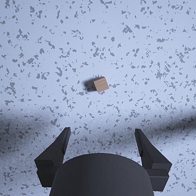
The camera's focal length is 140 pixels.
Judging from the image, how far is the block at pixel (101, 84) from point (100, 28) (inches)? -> 3.5 in
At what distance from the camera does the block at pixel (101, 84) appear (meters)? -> 0.223 m
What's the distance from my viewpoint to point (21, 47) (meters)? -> 0.219 m
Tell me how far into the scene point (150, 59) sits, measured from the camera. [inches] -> 9.5 in
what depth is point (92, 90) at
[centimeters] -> 24.3 cm
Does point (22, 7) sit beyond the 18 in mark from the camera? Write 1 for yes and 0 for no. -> 0
